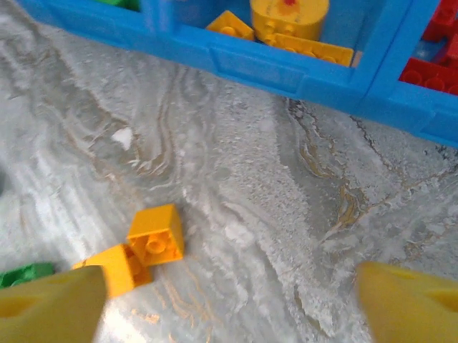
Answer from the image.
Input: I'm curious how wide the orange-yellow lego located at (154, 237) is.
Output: 3.7 centimetres
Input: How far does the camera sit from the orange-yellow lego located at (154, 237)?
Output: 20.1 centimetres
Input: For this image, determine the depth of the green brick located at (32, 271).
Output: 20.6 centimetres
